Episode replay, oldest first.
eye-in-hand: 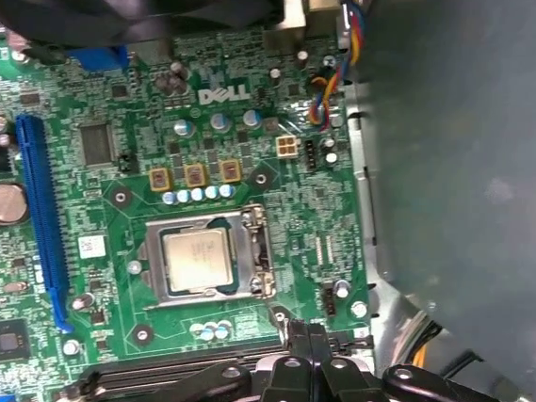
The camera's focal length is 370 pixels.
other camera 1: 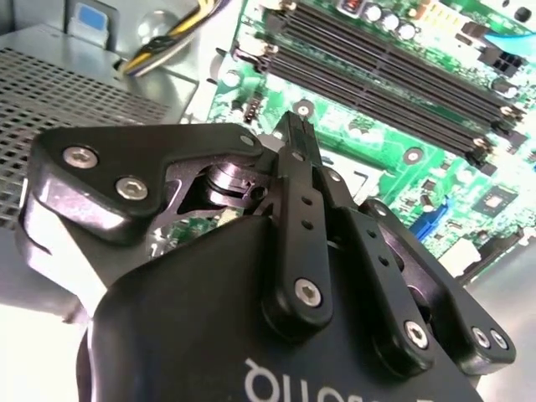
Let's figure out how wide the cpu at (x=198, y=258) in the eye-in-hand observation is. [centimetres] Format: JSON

{"answer_cm": 3.5}

